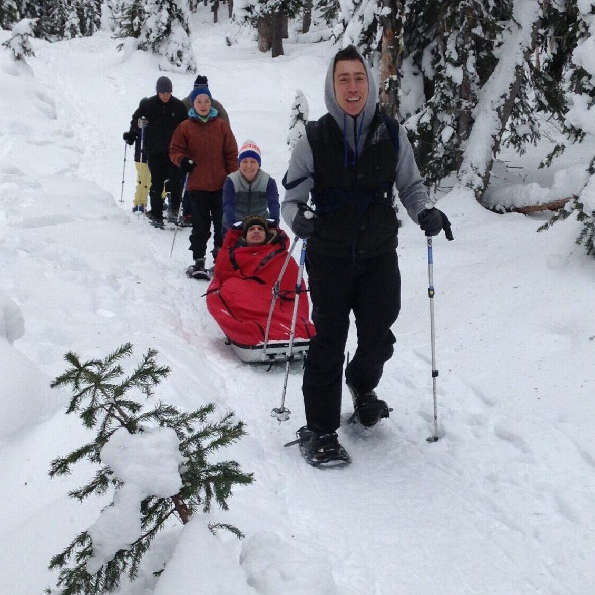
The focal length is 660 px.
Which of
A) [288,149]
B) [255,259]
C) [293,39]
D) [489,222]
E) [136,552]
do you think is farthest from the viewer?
[293,39]

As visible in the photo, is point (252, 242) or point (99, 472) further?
point (252, 242)

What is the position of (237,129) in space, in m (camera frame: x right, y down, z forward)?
(-1.49, -4.17, 16.12)

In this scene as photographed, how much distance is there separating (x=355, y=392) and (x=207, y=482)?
2.48 meters

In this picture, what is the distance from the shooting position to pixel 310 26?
3099 centimetres

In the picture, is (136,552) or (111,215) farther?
(111,215)

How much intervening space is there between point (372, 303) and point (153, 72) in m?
20.4

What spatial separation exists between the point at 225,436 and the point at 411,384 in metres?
3.12

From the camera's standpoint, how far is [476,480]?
12.7 ft

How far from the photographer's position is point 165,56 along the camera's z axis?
22542 millimetres

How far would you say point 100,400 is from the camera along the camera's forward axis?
2.87m

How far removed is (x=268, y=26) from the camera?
85.4 ft

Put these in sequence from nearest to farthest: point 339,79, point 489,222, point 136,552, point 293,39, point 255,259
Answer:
1. point 136,552
2. point 339,79
3. point 255,259
4. point 489,222
5. point 293,39

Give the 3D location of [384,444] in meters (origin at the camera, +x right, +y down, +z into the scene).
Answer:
(0.59, 0.98, 4.47)

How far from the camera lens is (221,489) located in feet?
7.26

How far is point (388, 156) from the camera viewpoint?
3859mm

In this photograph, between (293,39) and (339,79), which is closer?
(339,79)

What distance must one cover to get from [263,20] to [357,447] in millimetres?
23349

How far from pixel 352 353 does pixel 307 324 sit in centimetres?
53

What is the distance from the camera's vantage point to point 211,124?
7.99 m

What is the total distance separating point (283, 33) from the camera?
25520 mm

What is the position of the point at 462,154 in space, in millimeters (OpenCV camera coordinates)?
(2335, -2024, 9196)

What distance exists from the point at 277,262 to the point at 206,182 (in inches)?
83.8
